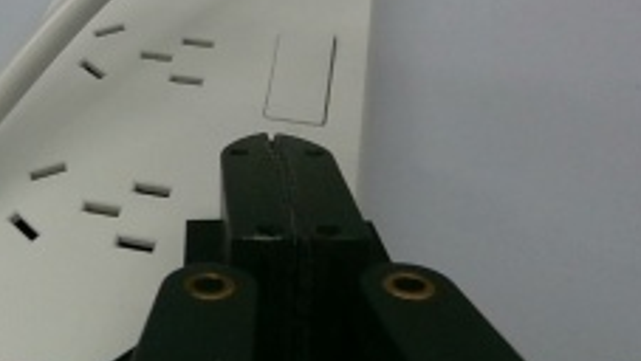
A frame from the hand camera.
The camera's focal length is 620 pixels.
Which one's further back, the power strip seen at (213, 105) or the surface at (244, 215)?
power strip seen at (213, 105)

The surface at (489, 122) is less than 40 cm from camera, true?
Yes

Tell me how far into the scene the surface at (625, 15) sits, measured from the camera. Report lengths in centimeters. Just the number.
20.7

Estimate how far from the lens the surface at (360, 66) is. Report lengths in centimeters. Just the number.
15.0

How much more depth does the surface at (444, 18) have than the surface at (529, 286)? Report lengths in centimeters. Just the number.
4.8

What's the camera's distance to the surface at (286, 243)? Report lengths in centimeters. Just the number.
7.7

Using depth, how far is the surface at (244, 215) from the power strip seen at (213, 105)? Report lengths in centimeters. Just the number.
6.2

